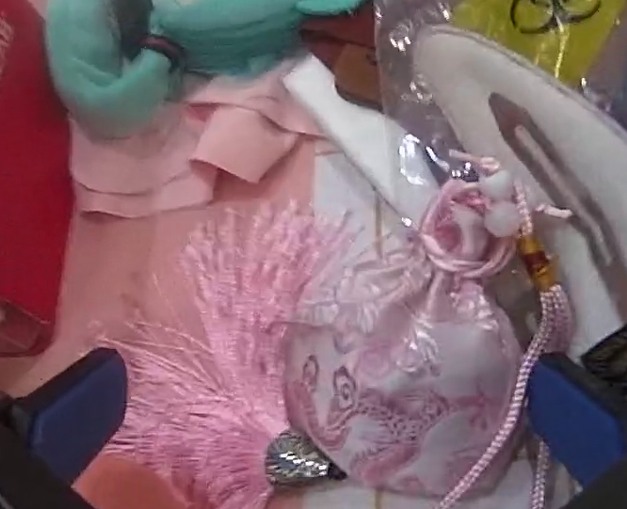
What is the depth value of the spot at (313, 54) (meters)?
Roughly 0.219 m

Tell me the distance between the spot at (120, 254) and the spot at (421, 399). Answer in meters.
Roughly 0.119 m

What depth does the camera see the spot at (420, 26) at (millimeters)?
Roughly 197 mm

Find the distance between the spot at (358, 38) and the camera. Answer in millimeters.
Roughly 209 mm

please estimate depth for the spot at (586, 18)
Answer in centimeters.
Roughly 16.6 cm

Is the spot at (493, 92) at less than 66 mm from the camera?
Nope

